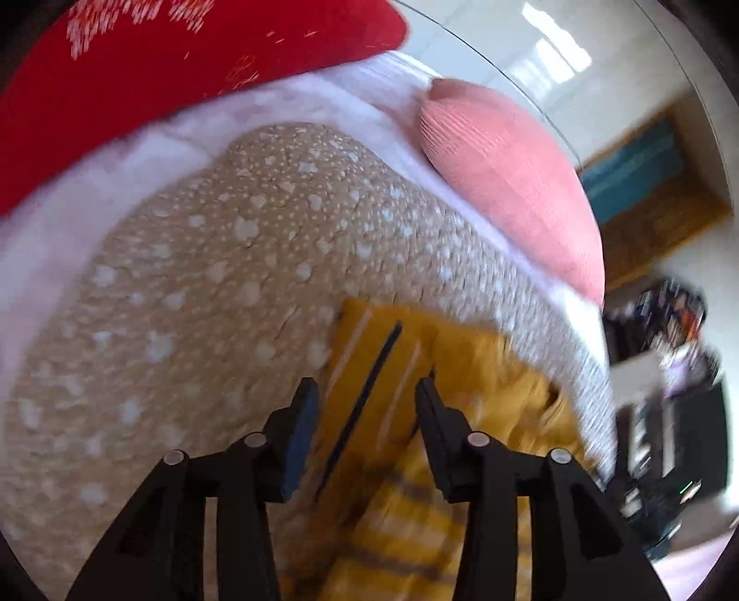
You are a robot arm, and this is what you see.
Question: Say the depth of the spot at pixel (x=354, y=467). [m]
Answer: approx. 0.140 metres

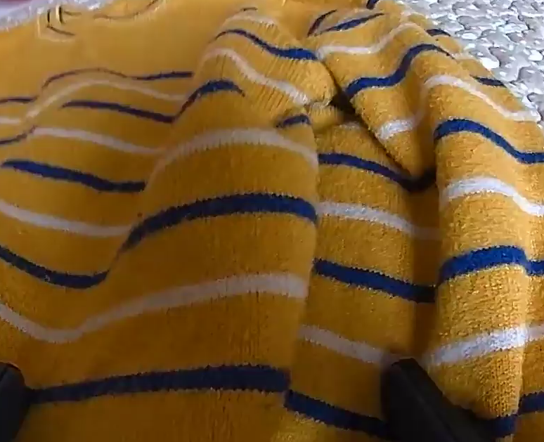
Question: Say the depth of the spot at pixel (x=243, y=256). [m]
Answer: approx. 0.095 metres

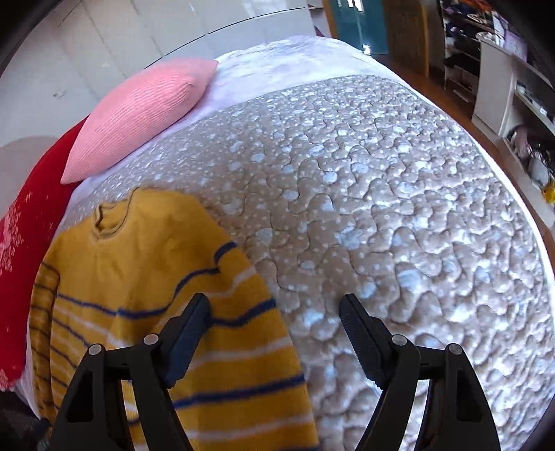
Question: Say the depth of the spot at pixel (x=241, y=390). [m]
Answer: approx. 0.093 metres

